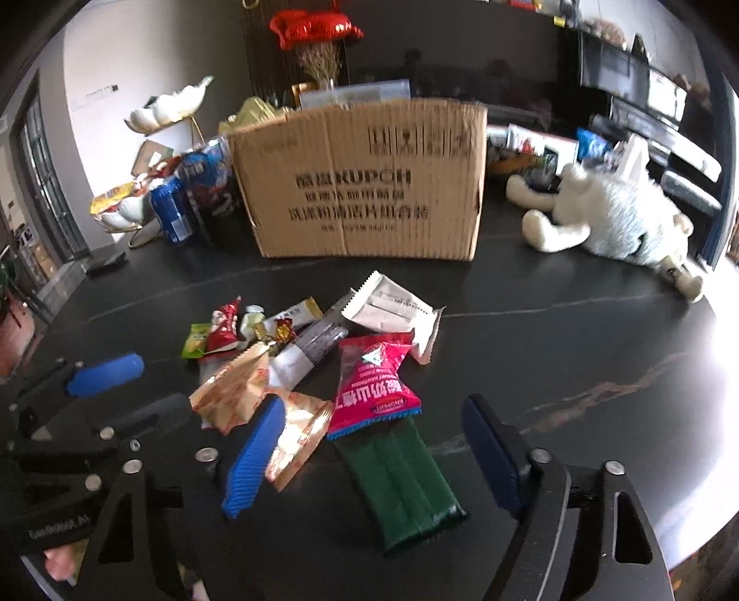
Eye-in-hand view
The pink packet at pixel (374,384): less than 39 cm from camera? yes
Checking: how far is the pink packet at pixel (374,384) from the dark green packet at pixel (402,481) in centimeters? 5.9
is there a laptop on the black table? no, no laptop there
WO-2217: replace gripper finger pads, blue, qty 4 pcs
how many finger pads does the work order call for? 4 pcs
What's the distance to the dark green packet at pixel (402,481) from the camera position in centimeters? 13.8
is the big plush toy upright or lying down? lying down
Checking: how far is the tan packet at pixel (235,393) from my camera right now in centimeters? 15.2
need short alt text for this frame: Robot gripper over snack packets on a black table
